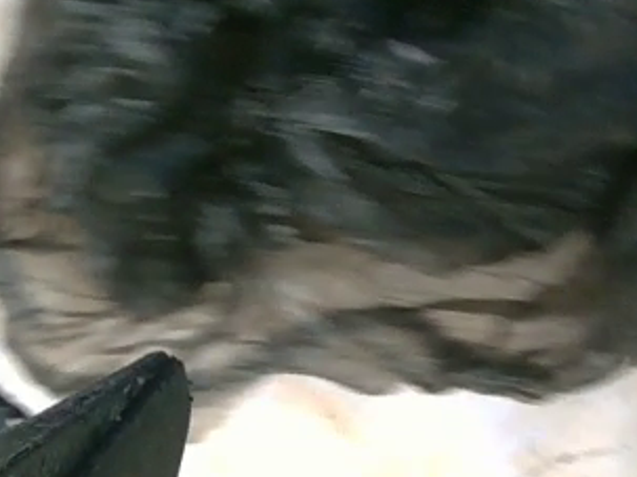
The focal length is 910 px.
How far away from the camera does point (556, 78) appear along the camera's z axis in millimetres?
156

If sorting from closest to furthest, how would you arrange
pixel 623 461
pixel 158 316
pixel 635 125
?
pixel 635 125
pixel 158 316
pixel 623 461

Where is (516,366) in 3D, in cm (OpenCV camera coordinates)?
(4.2, 2.7, 18.7)

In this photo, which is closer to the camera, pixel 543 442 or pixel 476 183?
pixel 476 183

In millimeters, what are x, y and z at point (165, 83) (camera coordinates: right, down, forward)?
(-29, -30, 181)

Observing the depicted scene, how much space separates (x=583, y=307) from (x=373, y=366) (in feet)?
0.164

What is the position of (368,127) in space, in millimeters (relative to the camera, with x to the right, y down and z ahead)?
(10, -20, 165)

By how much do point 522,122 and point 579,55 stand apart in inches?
0.60

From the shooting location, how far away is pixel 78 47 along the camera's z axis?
0.611 feet

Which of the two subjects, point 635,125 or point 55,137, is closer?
point 635,125

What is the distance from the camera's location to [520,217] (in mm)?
166

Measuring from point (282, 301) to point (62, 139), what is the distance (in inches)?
2.14

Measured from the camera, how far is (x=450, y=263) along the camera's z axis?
6.86 inches

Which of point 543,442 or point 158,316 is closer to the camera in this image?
point 158,316

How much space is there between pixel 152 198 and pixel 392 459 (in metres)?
0.117

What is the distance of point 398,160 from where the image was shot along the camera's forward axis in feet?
0.544

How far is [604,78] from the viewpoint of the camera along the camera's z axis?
15.5 centimetres

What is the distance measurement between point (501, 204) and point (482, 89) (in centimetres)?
2.2

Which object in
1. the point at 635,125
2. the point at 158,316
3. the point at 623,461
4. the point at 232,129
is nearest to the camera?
the point at 635,125

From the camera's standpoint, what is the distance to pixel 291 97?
0.172 meters

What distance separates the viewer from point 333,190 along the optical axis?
17.3cm

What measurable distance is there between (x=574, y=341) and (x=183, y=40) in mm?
97

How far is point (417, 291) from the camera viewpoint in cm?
18.1
